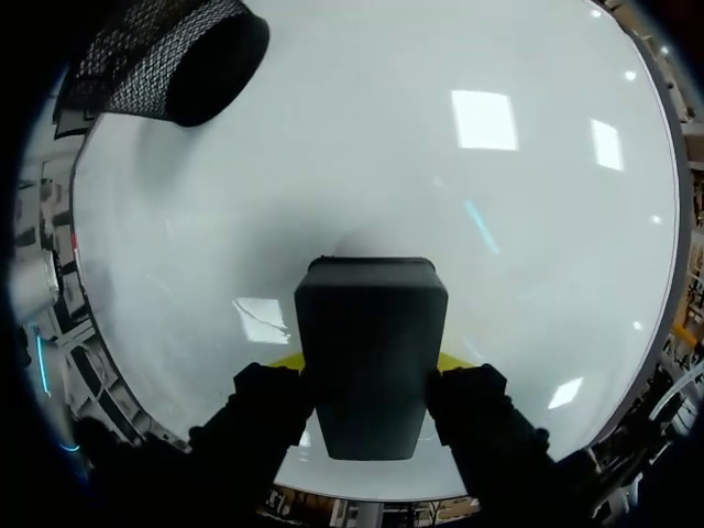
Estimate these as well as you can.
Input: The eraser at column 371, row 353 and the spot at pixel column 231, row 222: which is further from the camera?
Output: spot at pixel column 231, row 222
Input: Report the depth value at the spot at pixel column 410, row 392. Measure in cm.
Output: 8.5
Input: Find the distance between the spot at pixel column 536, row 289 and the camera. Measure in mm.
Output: 92
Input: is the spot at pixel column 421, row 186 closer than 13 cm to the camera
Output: Yes.
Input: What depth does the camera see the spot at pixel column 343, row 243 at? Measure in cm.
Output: 9.8
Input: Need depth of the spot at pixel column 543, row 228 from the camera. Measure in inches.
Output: 3.3
